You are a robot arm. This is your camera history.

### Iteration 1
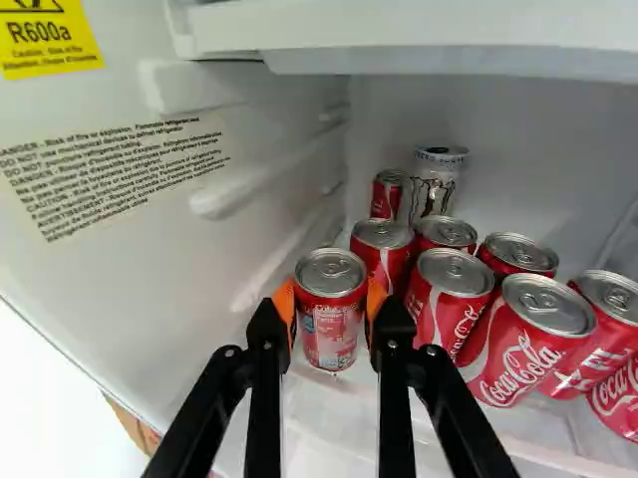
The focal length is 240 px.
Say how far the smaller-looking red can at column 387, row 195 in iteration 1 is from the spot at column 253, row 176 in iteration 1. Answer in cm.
Around 18.7 centimeters

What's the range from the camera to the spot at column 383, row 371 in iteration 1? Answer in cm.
Around 11.3 centimeters


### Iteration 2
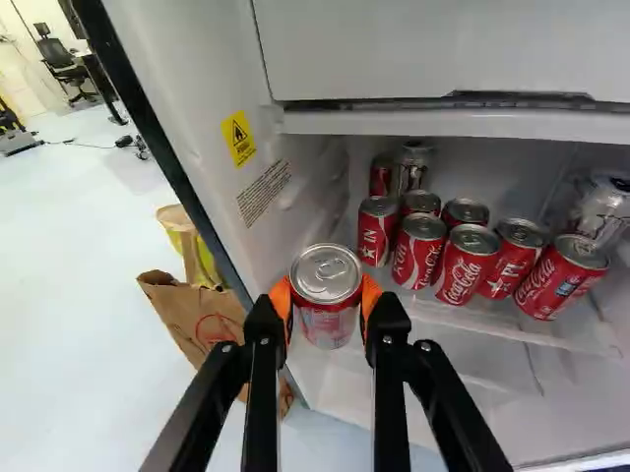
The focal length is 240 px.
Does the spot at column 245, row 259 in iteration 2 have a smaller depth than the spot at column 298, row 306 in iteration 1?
No


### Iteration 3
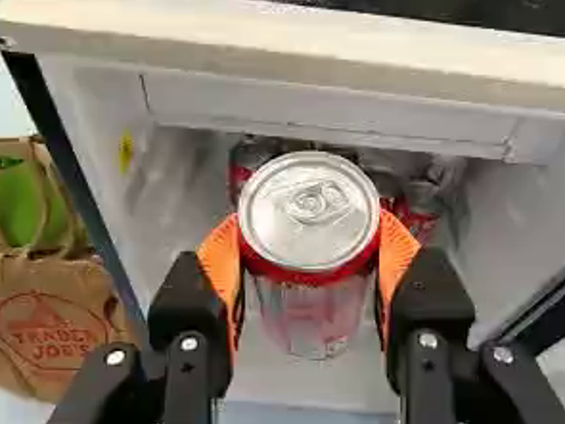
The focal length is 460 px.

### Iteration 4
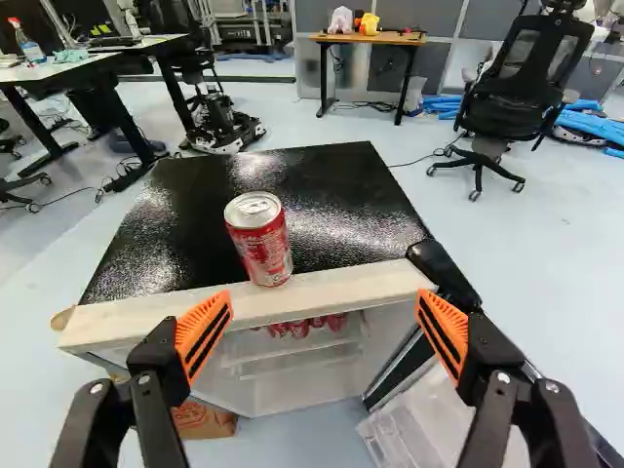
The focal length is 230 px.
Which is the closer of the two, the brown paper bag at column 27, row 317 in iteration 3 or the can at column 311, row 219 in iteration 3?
The can

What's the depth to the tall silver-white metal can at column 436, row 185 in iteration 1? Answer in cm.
Around 25.5 centimeters

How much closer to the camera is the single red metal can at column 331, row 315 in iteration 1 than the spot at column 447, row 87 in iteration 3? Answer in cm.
9.1 centimeters

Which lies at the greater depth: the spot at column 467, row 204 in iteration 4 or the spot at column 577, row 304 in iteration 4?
The spot at column 467, row 204 in iteration 4

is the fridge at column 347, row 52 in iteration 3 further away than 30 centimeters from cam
No

